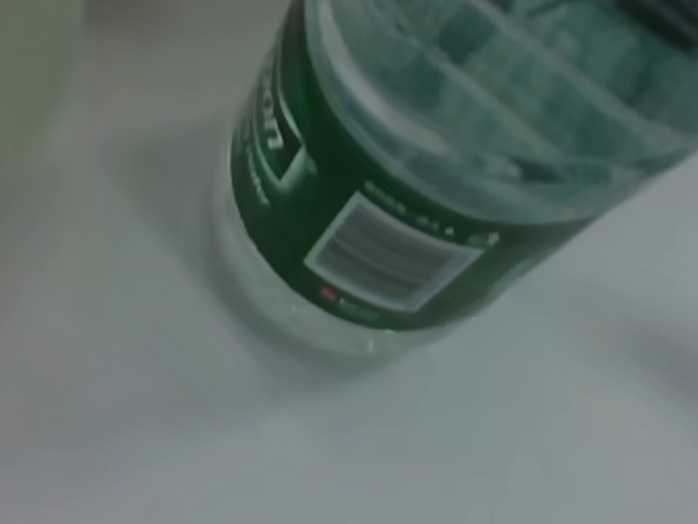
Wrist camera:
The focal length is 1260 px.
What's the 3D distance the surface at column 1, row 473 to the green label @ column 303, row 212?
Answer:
around 7.6 cm
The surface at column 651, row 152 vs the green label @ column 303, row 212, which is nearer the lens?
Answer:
the surface at column 651, row 152
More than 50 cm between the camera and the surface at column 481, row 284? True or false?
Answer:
false
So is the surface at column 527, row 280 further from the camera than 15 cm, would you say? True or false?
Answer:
true
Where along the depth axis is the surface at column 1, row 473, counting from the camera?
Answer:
around 22.6 cm
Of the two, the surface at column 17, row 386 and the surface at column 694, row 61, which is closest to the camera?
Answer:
the surface at column 694, row 61
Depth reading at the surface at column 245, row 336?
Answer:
around 24.7 cm
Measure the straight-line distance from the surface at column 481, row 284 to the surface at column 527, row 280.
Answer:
around 6.6 cm
